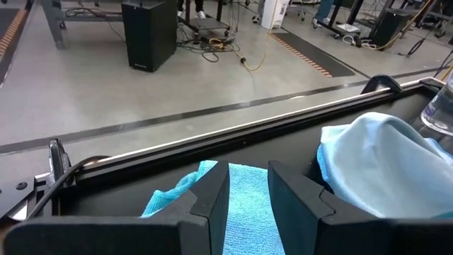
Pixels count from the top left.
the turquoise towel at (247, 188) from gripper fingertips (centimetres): 14.1
